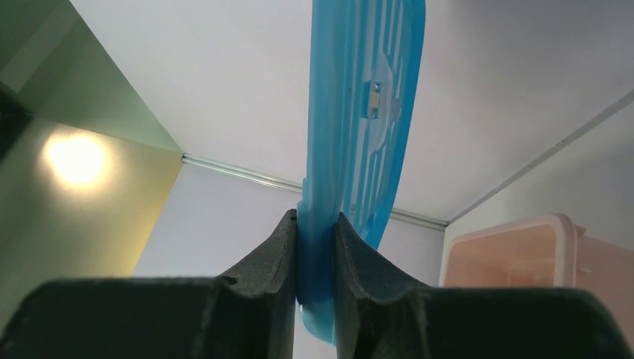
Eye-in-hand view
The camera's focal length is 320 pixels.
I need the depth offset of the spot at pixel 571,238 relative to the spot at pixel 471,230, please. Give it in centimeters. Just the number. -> -55.0
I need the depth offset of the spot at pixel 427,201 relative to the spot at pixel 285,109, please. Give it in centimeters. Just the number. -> 25.0
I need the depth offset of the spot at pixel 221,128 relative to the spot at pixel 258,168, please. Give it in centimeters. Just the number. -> -19.4
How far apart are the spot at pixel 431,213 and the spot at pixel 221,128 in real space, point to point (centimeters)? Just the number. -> 69.7
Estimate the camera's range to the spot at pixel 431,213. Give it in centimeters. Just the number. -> 104.0
